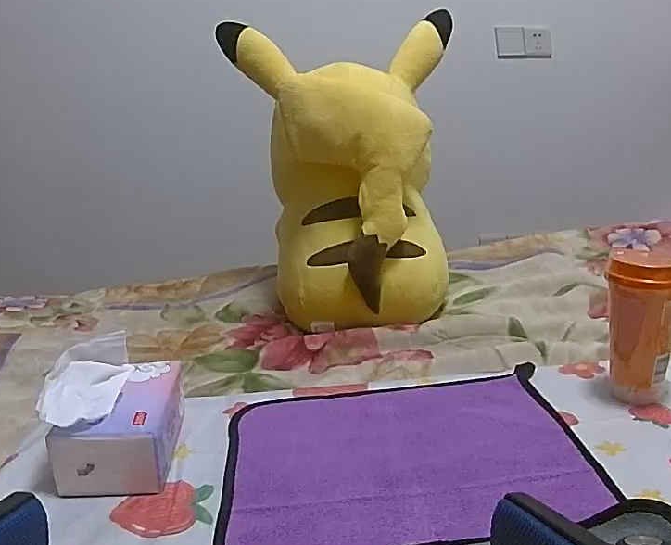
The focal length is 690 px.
[request] Report the depth value at the spot at (489, 150). [centimetres]
[reply] 194.6
[request] Tell me the distance between the camera and the spot at (342, 539). [centimetres]
[reply] 44.1
[request] How far from the spot at (203, 289) is the spot at (557, 388), in centimetres?
[reply] 64.9
[request] Answer this for the image: the spot at (360, 77) closer to the camera than the spot at (477, 205)? Write 1 for yes and 0 for no.
[reply] 1
[request] how much further is the spot at (193, 224) than the spot at (557, 388) from the cam
[centimetres]
[reply] 122.8
[request] How far back from the lens is the spot at (203, 289), in centimetres?
[reply] 113.2
